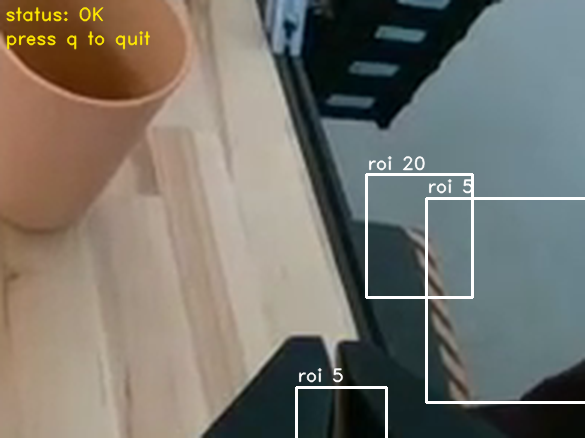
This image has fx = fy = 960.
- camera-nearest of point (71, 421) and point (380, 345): point (71, 421)
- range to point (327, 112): 864 mm
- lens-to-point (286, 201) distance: 556 mm
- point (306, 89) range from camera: 616 mm
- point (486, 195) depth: 1971 mm
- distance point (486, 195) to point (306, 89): 1409 mm
